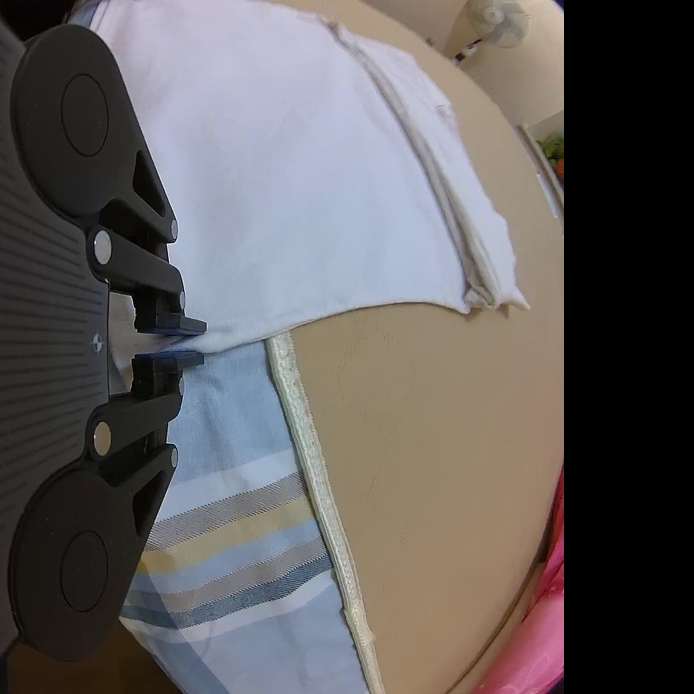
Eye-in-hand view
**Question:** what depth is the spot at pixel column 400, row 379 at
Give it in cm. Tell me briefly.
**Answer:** It's roughly 23.7 cm from the lens.

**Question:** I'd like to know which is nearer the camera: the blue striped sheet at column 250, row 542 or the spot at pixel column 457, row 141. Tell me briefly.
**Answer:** The blue striped sheet at column 250, row 542 sits closer.

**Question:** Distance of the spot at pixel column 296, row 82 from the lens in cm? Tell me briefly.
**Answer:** Close to 24.5 cm.

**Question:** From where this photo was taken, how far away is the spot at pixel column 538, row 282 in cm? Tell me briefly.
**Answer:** I'd estimate 50.4 cm.

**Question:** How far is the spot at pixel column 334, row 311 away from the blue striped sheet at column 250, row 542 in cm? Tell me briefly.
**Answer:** Best guess: 15.6 cm.

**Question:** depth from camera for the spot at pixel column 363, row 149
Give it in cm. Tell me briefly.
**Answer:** 26.8 cm from the camera.

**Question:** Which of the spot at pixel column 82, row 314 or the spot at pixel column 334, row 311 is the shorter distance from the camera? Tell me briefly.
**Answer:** Should be the spot at pixel column 82, row 314.

